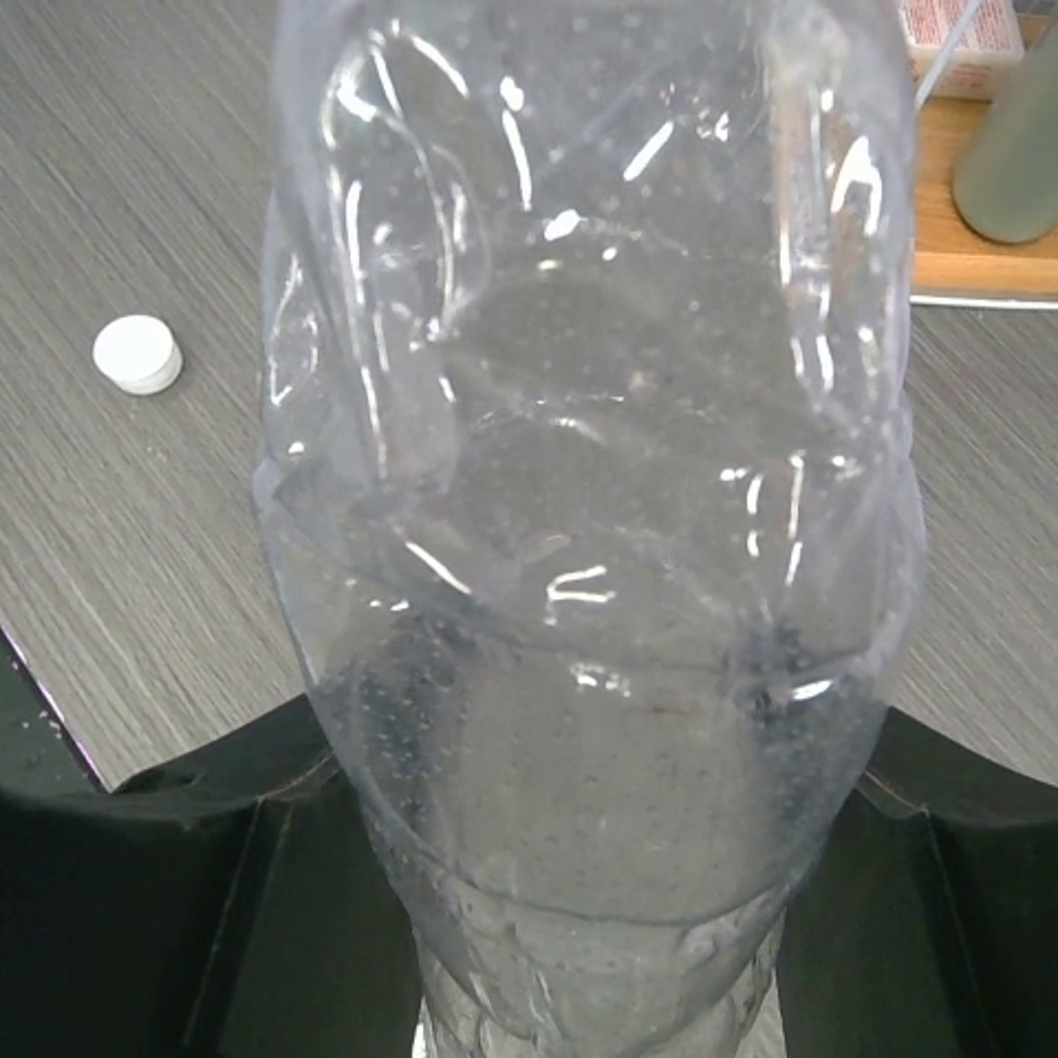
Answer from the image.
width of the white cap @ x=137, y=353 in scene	3cm.
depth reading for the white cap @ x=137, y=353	35cm.
